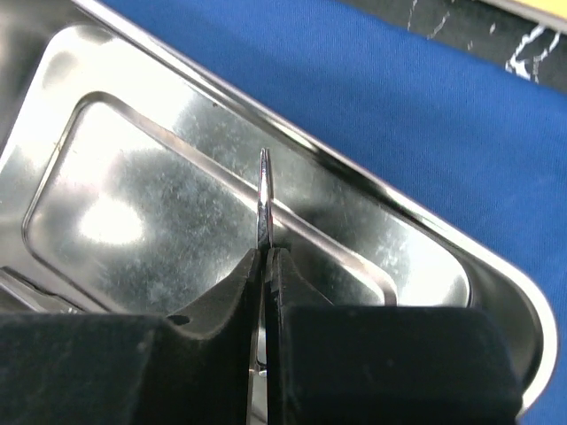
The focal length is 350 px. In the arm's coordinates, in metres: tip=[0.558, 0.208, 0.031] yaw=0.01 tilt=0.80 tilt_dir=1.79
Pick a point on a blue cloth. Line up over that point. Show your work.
Blue cloth: at (459, 133)
Going straight down, the gripper lands at: (265, 254)
Gap right in the image: about 0.077 m
Gap up in the image: about 0.050 m
Image right, in the arm's axes = (cos(yaw), sin(yaw)) = (cos(0.01), sin(0.01)) = (1.000, 0.010)
Image up, in the arm's axes = (-sin(yaw), cos(yaw)) = (-0.010, 1.000)
Move = gap right * image right + gap up * image up = 0.077 * (1.000, 0.010) + 0.050 * (-0.010, 1.000) = (0.076, 0.051) m
Target = tip + move = (0.558, 0.208) + (0.076, 0.051) = (0.634, 0.259) m
Distance to move = sqrt(0.076^2 + 0.051^2) = 0.092 m
Lined up before the move (within 0.02 m)? 0.092 >= 0.02, so no
